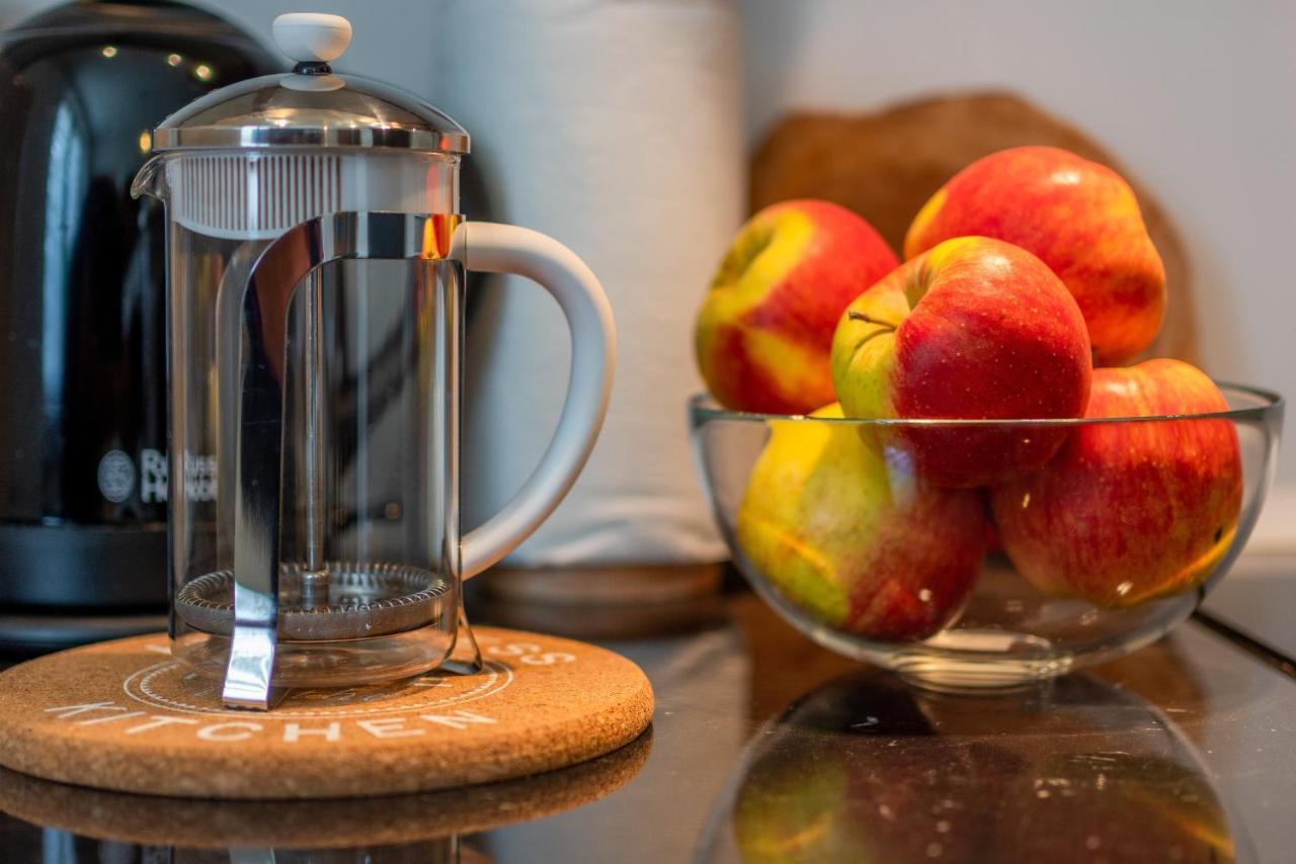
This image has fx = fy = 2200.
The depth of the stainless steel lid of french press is 67.1 centimeters.
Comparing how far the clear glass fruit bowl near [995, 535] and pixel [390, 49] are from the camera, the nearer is the clear glass fruit bowl near [995, 535].
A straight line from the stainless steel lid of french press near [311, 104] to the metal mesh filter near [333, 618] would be 15.8 centimeters long.
